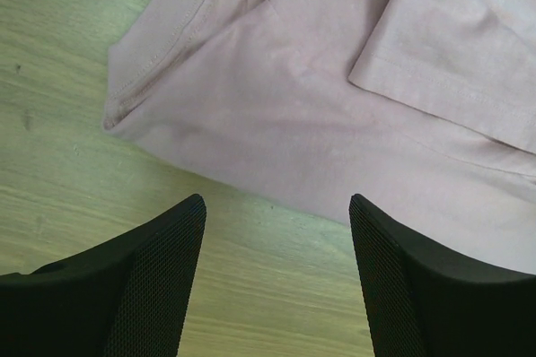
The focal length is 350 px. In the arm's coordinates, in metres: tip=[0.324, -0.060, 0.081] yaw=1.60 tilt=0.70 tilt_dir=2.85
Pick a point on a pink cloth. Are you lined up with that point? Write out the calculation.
Pink cloth: at (306, 74)
Where the gripper would land if lowered vertically: (251, 161)
Error right in the picture ≈ 0.035 m
Error up in the picture ≈ 0.052 m
Picture right, in the arm's axes = (cos(yaw), sin(yaw)) = (cos(1.60), sin(1.60)) = (-0.029, 1.000)
Picture up, in the arm's axes = (-sin(yaw), cos(yaw)) = (-1.000, -0.029)
Move = error right × picture right + error up × picture up = 0.035 × (-0.029, 1.000) + 0.052 × (-1.000, -0.029) = (-0.053, 0.033) m
Target = tip + move = (0.324, -0.060) + (-0.053, 0.033) = (0.271, -0.027) m
Distance to move = √((-0.053)² + 0.033²) = 0.062 m
Lined up (within 0.02 m)? 0.062 ≥ 0.02, so no
